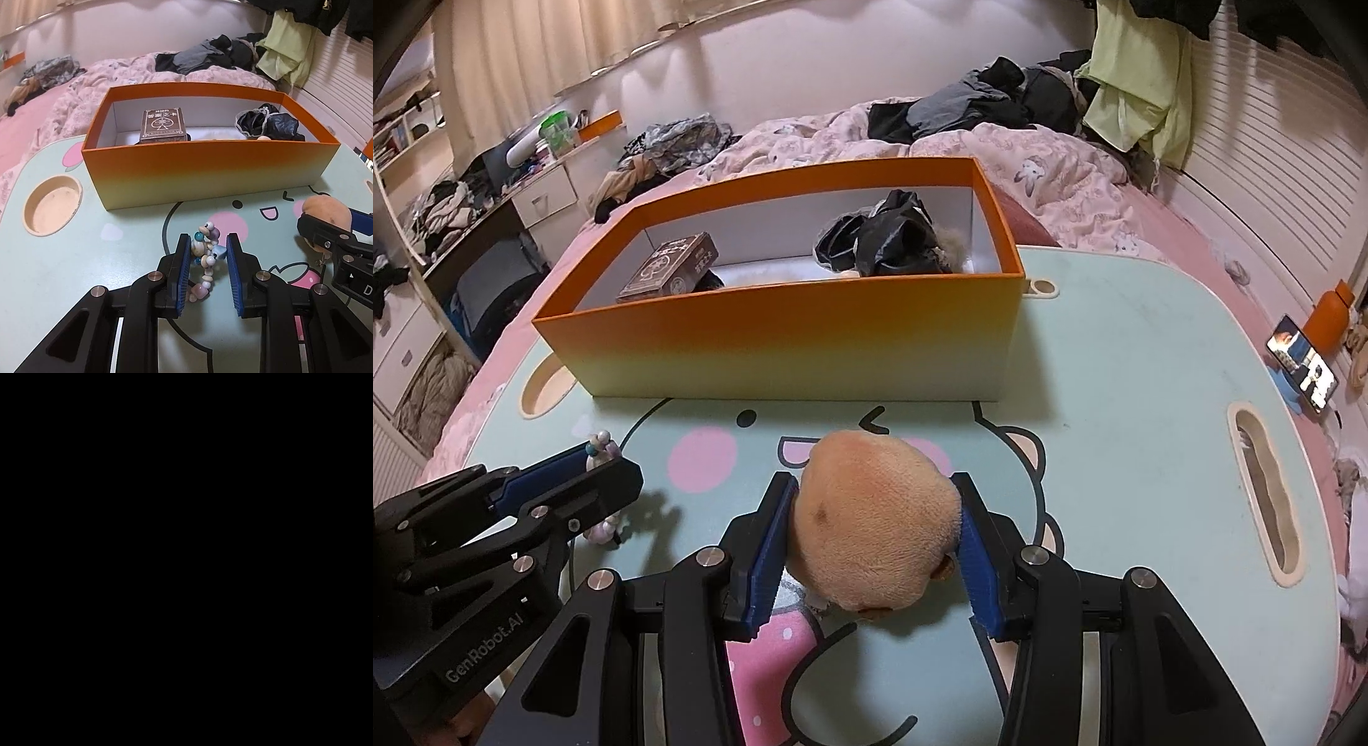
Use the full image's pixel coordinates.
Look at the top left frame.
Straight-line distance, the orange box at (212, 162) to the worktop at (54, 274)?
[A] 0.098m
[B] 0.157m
B
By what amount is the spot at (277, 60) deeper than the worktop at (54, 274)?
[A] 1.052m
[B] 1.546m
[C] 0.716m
C
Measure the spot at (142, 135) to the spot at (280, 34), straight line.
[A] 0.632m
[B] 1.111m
B
